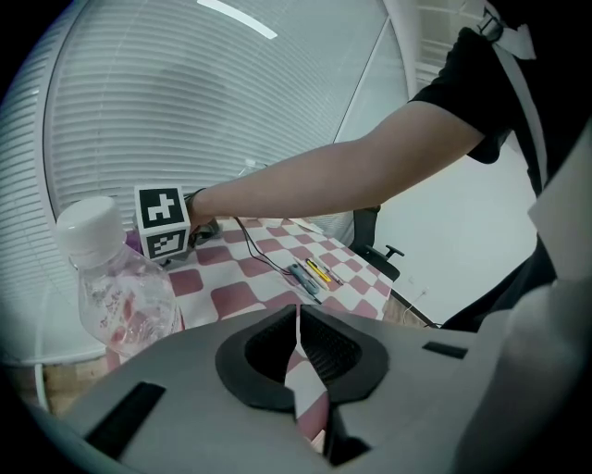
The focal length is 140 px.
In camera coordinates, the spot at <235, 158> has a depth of 43.0 cm.
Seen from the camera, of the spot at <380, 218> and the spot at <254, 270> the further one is the spot at <380, 218>.
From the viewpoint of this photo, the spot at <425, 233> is 134.2 cm away.
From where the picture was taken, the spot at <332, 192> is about 14.5 cm away.
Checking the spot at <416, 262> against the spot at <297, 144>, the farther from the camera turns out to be the spot at <416, 262>.
